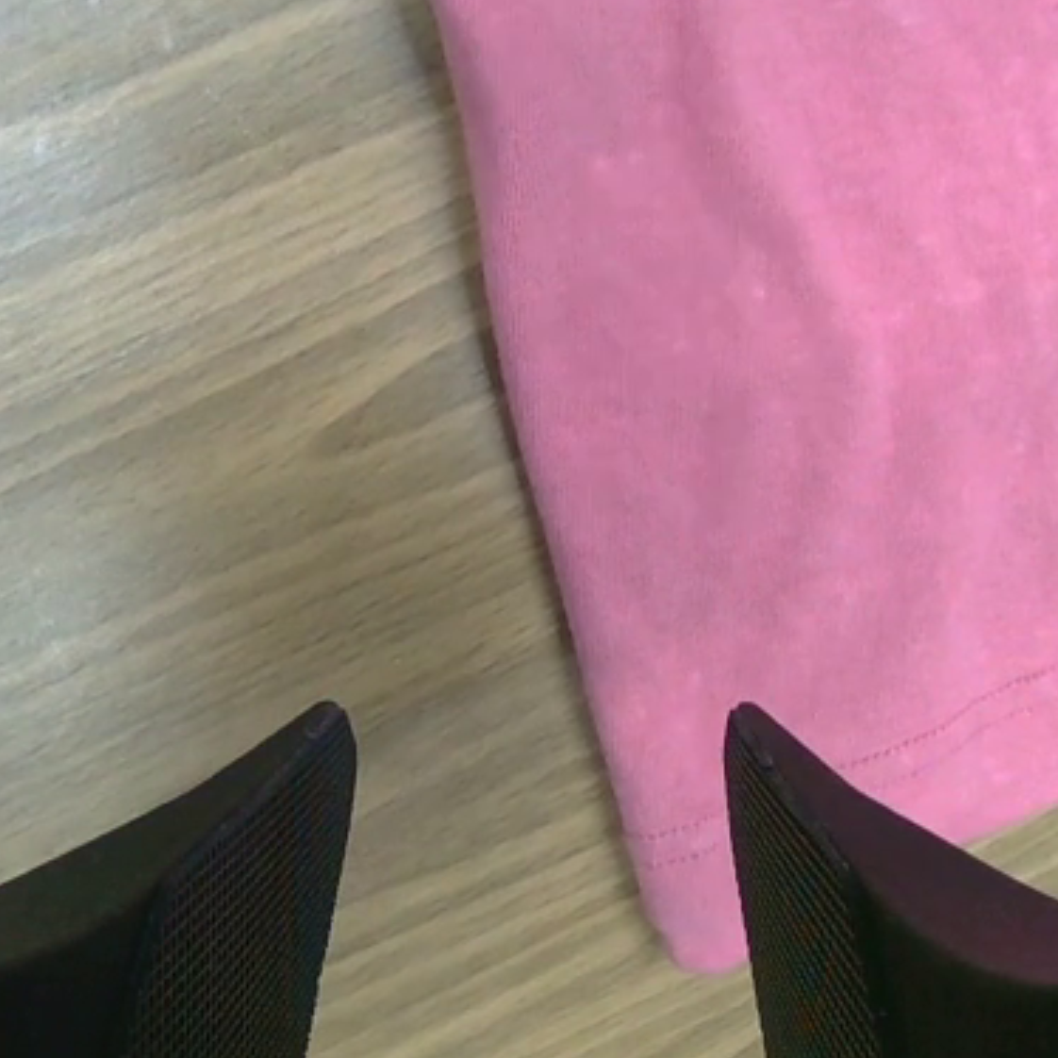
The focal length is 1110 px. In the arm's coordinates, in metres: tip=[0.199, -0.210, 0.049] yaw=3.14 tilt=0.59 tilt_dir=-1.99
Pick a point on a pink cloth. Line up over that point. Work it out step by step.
Pink cloth: at (983, 295)
Spot straight below the gripper: (479, 628)
Gap right in the picture ≈ 0.087 m
Gap up in the picture ≈ 0.052 m
Picture right, in the arm's axes = (cos(yaw), sin(yaw)) = (cos(3.14), sin(3.14)) = (-1.000, 0.002)
Picture up, in the arm's axes = (-sin(yaw), cos(yaw)) = (-0.002, -1.000)
Move = gap right * picture right + gap up * picture up = 0.087 * (-1.000, 0.002) + 0.052 * (-0.002, -1.000) = (-0.087, -0.052) m
Target = tip + move = (0.199, -0.210) + (-0.087, -0.052) = (0.112, -0.262) m
Distance to move = sqrt((-0.087)^2 + (-0.052)^2) = 0.101 m
Already lined up (within 0.02 m)? 0.101 >= 0.02, so no
